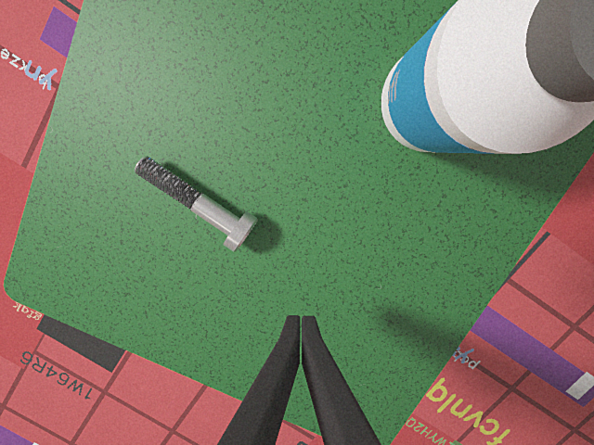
> The bolt located at column 198, row 202 or the bottle located at column 496, row 79: which one is farther away from the camera?
bolt
> How far from the camera would you say the spot at pixel column 504, row 215 is in mm? Leave out the unit.
180
> In this picture, how far from the camera is the spot at pixel column 440, row 422 in mm? Leave out the unit.
212
> Give me the range from the camera to the spot at pixel column 449, row 211. (in mm) Leave out the unit.
181
> Please identify which of the spot at pixel column 240, row 35 and the spot at pixel column 159, row 256 is nearest the camera.
spot at pixel column 240, row 35
> How far from the camera would you say the spot at pixel column 148, row 425 is in mm? Leave out the unit.
223
